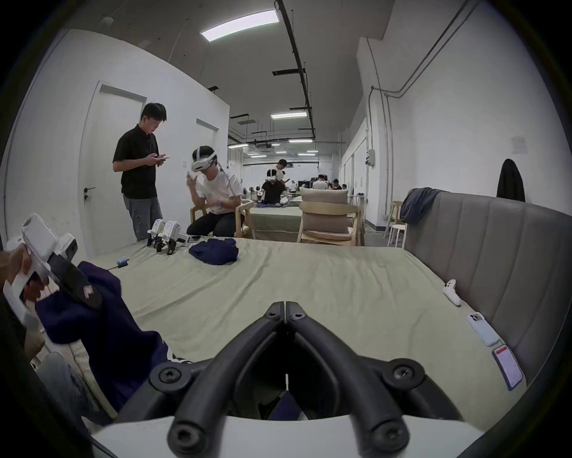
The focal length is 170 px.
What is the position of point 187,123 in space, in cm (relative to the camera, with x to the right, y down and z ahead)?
(-172.8, -185.7, 226.0)

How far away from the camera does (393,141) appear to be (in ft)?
9.42

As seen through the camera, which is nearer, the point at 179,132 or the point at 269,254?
the point at 269,254

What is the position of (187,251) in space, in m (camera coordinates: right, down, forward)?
(-0.577, 0.130, 0.879)

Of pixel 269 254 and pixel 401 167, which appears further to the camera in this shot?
pixel 401 167

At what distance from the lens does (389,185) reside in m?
3.14

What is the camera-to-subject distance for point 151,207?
1.19 m

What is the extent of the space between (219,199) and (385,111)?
3.90m

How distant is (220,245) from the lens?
0.78m

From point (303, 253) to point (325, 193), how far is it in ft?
1.99

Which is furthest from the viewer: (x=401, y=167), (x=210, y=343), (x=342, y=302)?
(x=401, y=167)

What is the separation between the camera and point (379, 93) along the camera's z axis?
104.41 inches

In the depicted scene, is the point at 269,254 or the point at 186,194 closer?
the point at 269,254

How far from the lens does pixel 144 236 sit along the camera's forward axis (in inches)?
44.02

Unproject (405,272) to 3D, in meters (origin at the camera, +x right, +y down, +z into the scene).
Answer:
(0.542, 0.193, 0.633)

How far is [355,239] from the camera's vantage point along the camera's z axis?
142.3 cm

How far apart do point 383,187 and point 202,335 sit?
12.643 ft

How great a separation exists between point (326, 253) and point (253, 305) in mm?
546

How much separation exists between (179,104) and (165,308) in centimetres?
313.7

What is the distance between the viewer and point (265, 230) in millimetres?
2239

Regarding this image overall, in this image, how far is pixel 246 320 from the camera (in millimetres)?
399

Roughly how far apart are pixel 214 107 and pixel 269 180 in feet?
7.05

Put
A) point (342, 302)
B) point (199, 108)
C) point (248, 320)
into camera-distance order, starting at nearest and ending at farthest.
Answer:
point (248, 320) < point (342, 302) < point (199, 108)
